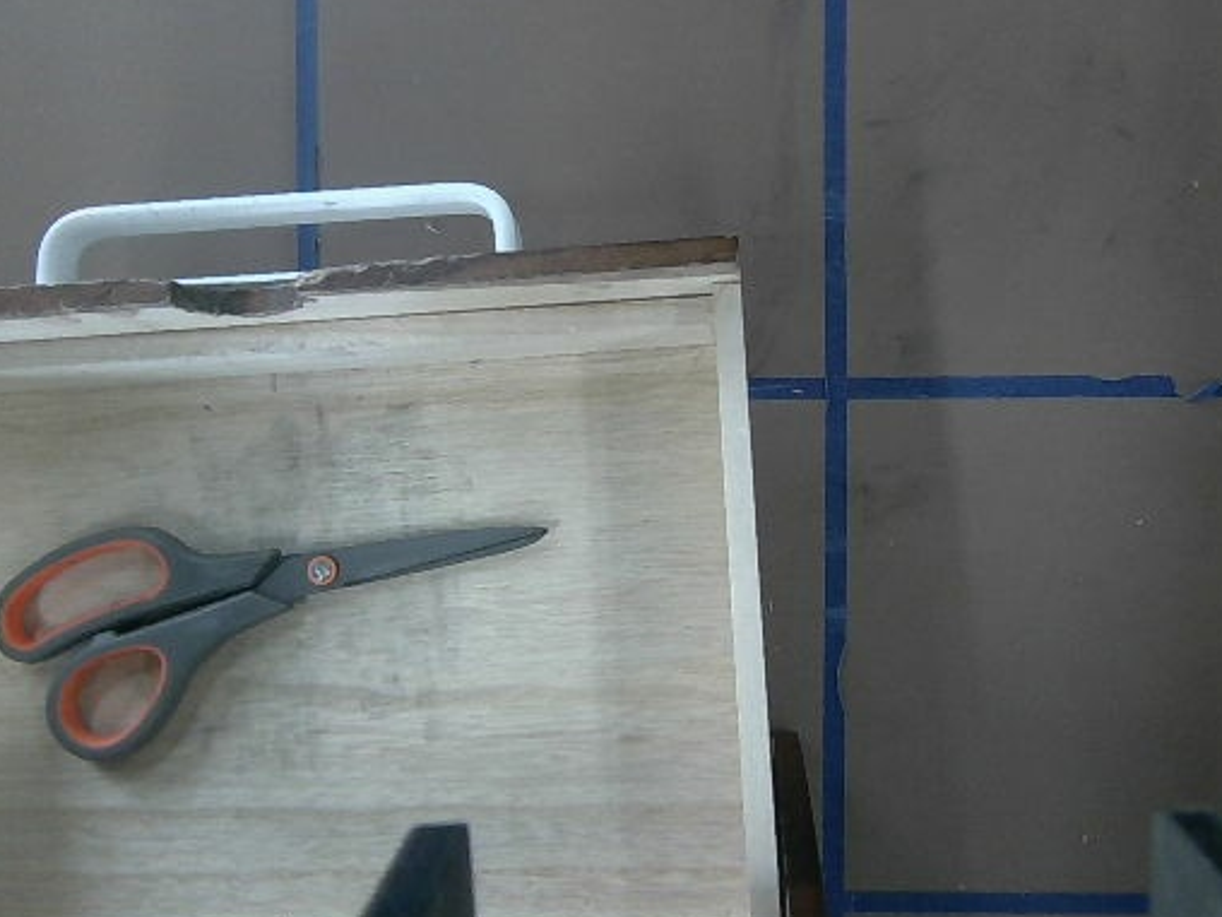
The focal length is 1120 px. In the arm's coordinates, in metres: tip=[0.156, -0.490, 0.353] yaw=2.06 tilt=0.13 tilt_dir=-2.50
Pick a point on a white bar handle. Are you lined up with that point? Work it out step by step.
White bar handle: at (78, 232)
Spot straight below the gripper: (773, 583)
Offset right in the picture ≈ -0.235 m
Offset up in the picture ≈ 0.140 m
Picture right, in the arm's axes = (cos(yaw), sin(yaw)) = (cos(2.06), sin(2.06)) = (-0.470, 0.883)
Picture up, in the arm's axes = (-sin(yaw), cos(yaw)) = (-0.883, -0.470)
Move = offset right * picture right + offset up * picture up = -0.235 * (-0.470, 0.883) + 0.140 * (-0.883, -0.470) = (-0.013, -0.273) m
Target = tip + move = (0.156, -0.490) + (-0.013, -0.273) = (0.143, -0.763) m
Distance to move = sqrt((-0.013)^2 + (-0.273)^2) = 0.273 m
Lined up (within 0.02 m)? 0.273 >= 0.02, so no
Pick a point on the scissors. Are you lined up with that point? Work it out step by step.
Scissors: at (143, 605)
Spot straight below the gripper: (773, 583)
Offset right in the picture ≈ -0.222 m
Offset up in the picture ≈ 0.011 m
Picture right, in the arm's axes = (cos(yaw), sin(yaw)) = (cos(2.06), sin(2.06)) = (-0.470, 0.883)
Picture up, in the arm's axes = (-sin(yaw), cos(yaw)) = (-0.883, -0.470)
Move = offset right * picture right + offset up * picture up = -0.222 * (-0.470, 0.883) + 0.011 * (-0.883, -0.470) = (0.095, -0.201) m
Target = tip + move = (0.156, -0.490) + (0.095, -0.201) = (0.251, -0.691) m
Distance to move = sqrt(0.095^2 + (-0.201)^2) = 0.222 m
Lined up (within 0.02 m)? 0.222 >= 0.02, so no
